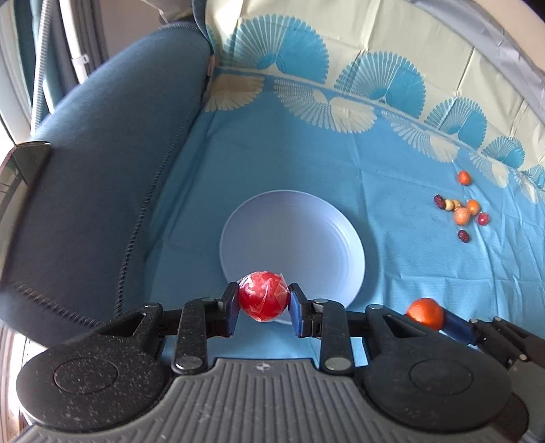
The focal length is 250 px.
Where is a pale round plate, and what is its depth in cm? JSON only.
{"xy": [307, 232], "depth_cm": 36.0}
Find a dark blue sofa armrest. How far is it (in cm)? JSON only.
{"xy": [102, 191], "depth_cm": 22.3}
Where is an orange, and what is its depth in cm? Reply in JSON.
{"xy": [425, 312], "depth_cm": 16.2}
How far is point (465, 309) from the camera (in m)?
0.323
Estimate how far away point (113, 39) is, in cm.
58.6
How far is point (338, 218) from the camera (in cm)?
36.4
